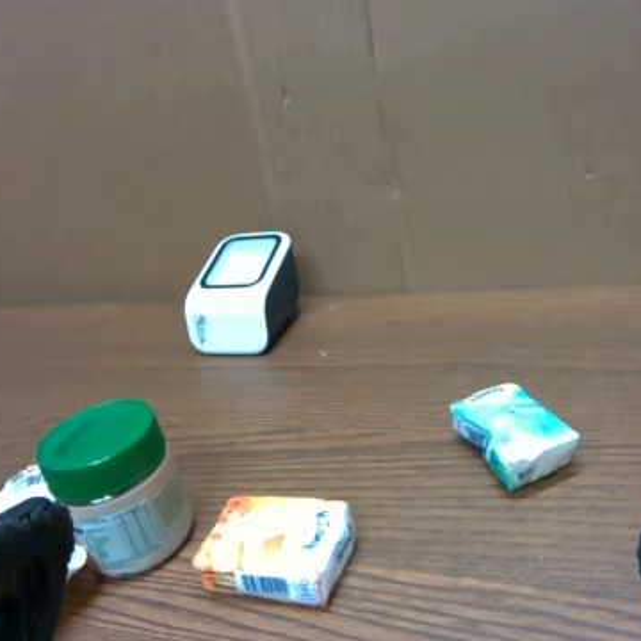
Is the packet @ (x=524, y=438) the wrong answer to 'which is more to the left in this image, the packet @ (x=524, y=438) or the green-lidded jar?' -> yes
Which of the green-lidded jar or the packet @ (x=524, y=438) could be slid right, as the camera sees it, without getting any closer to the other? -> the packet
